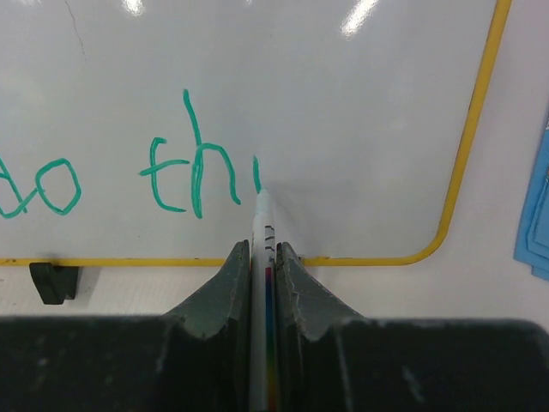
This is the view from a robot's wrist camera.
The surface at (334, 148) or the slim marker located at (262, 227), which one's closer?
the slim marker located at (262, 227)
What distance separates the surface at (44, 87) from the camera in mm?
around 182 millimetres
Work out how far the surface at (99, 217) is from the camera's viewpoint. (Unit: mm)
around 221 millimetres
What's the depth of the surface at (223, 317) in this frame in mm?
around 76 millimetres
Could you work out the distance between the surface at (99, 217) and the slim marker located at (262, 227) in mm?
around 117 millimetres
In this picture, how far from the camera is the surface at (383, 166) in mm?
around 204 millimetres
Can you tell if the surface at (240, 142) is more than 300 millimetres away from the camera? True or false?
false
